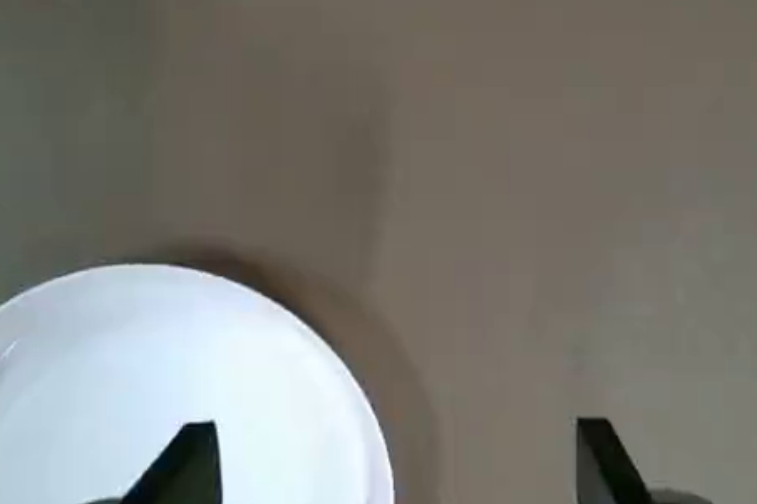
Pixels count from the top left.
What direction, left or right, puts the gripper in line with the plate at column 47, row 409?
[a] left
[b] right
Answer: [a] left
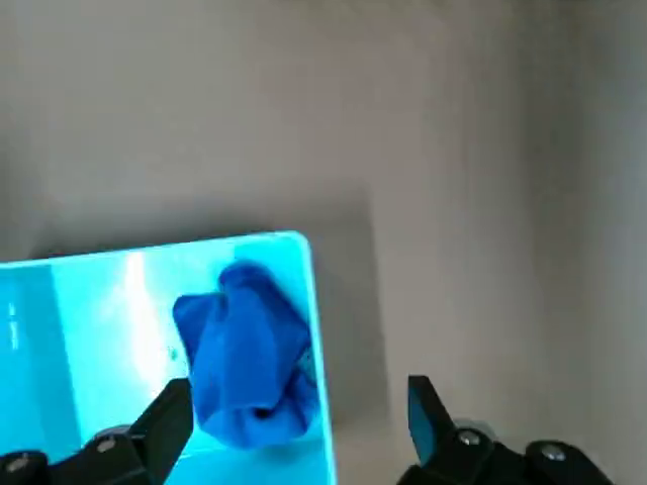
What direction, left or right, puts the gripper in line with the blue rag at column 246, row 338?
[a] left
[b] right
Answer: [a] left
